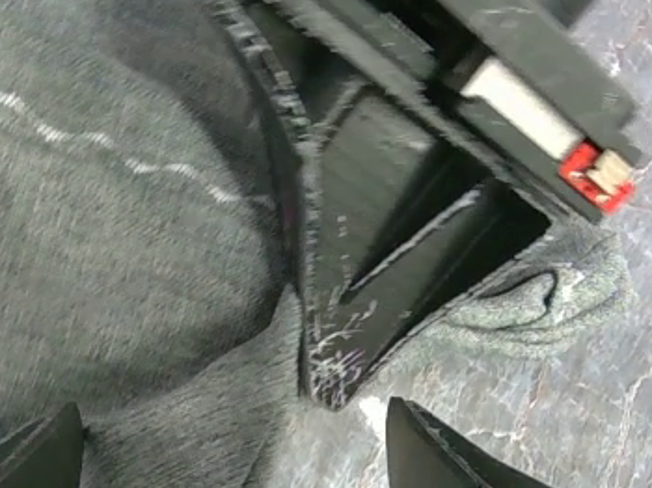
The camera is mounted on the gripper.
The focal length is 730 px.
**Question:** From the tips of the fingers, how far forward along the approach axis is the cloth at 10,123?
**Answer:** 72 millimetres.

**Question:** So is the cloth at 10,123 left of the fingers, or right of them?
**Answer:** Left.

